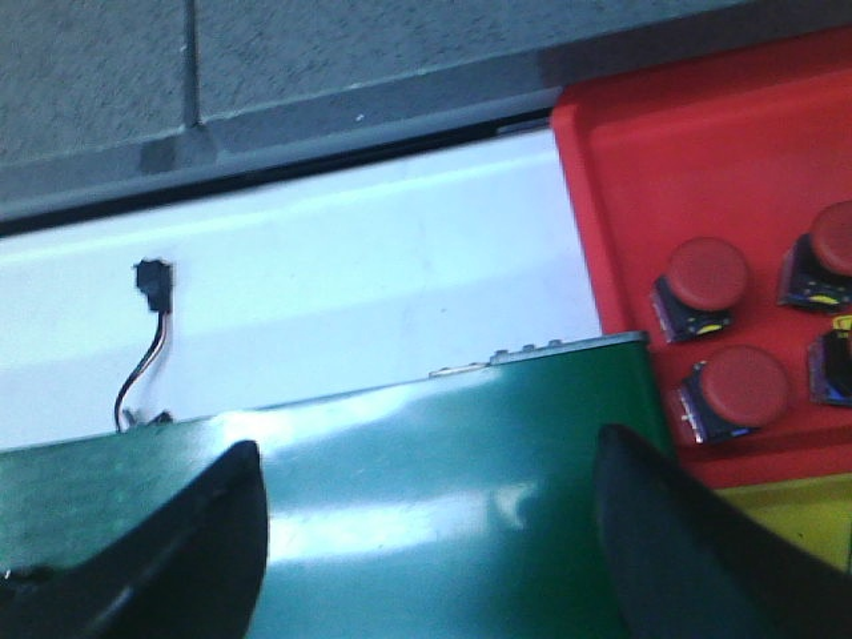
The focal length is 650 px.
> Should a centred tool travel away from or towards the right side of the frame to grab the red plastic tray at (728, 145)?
towards
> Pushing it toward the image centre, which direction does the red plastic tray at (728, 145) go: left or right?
left
